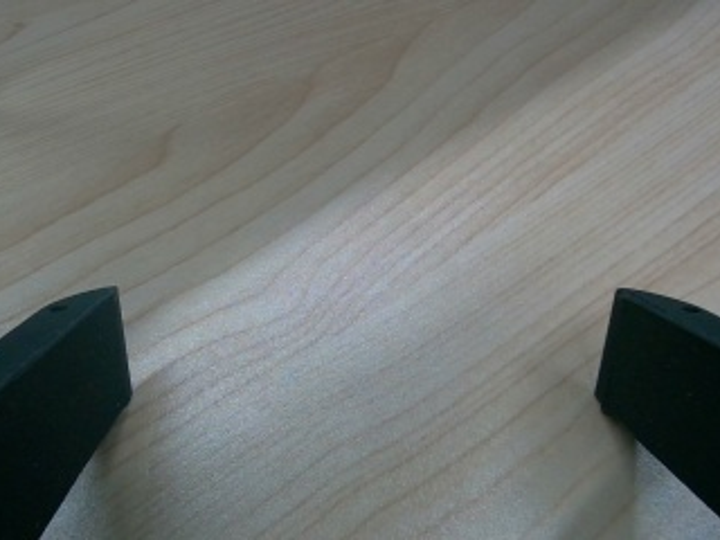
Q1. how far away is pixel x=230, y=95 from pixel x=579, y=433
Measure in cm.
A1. 17.9

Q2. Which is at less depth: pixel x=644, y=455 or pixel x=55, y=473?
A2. pixel x=55, y=473

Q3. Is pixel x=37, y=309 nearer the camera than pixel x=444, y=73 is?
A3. yes

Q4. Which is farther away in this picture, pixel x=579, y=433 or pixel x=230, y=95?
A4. pixel x=230, y=95

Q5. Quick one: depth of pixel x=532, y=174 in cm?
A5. 18.8

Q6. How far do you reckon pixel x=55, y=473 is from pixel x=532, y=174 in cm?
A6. 17.4

